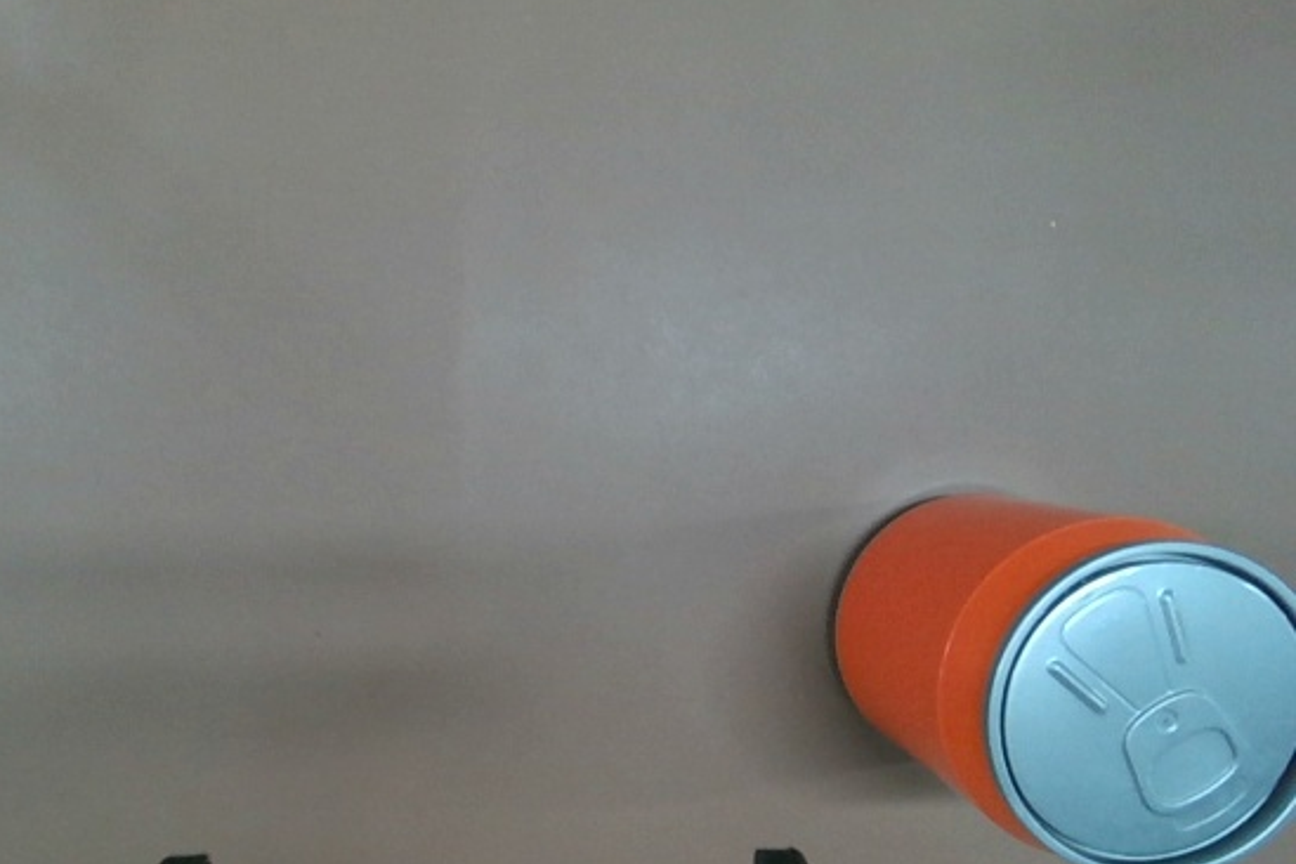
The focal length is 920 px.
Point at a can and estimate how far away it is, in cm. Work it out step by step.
Position in the image: (1089, 669)
Endpoints: (1043, 845), (1095, 514)
Apparent size = √((1095 - 1043)² + (845 - 514)²) = 335 px
Actual size ≈ 16.4 cm
Depth = focal length × actual size / apparent size = 920 × 16.4 / 335 = 45.0 cm
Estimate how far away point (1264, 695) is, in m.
0.428
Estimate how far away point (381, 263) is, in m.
0.596
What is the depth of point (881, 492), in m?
0.615
